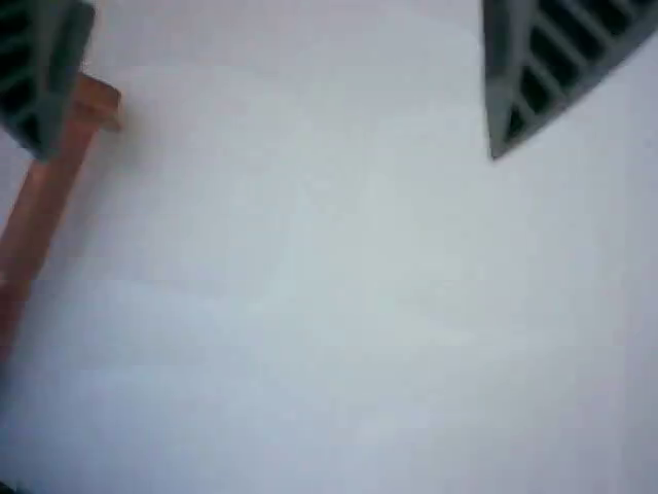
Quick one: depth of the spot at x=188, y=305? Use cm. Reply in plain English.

Its depth is about 23.3 centimeters.

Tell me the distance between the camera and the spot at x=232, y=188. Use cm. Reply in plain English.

Looks like 22.5 centimeters.

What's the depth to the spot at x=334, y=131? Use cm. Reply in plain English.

The spot at x=334, y=131 sits about 22.2 centimeters away.

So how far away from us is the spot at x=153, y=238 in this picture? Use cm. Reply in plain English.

It's roughly 22.8 centimeters from the lens.

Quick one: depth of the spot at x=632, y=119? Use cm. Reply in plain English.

Estimated at 22.4 centimeters.

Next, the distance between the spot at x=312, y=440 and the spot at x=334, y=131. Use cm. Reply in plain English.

Approximately 15.8 centimeters.

